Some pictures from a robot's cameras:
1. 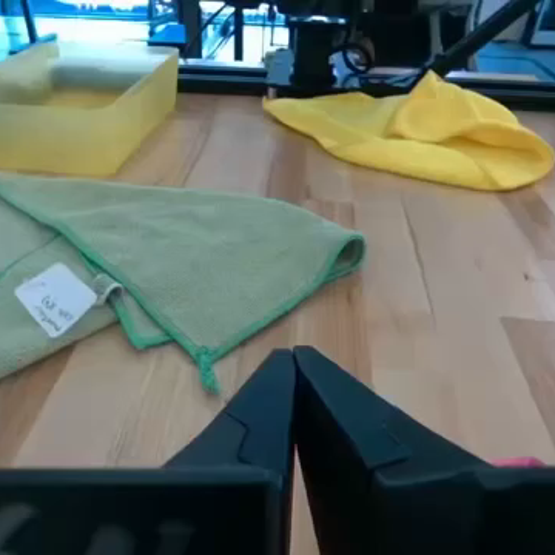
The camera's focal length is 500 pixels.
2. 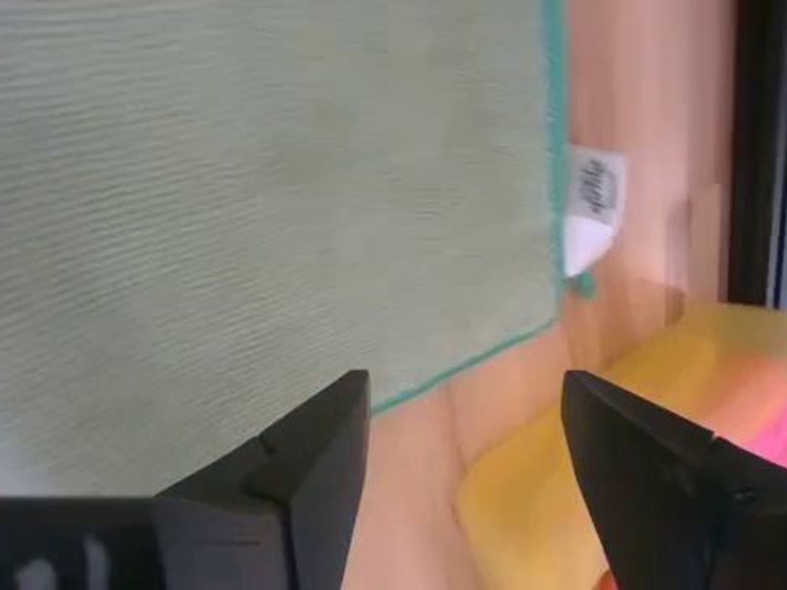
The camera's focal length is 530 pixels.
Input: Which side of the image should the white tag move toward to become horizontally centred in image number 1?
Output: right
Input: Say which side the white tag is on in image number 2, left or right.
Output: right
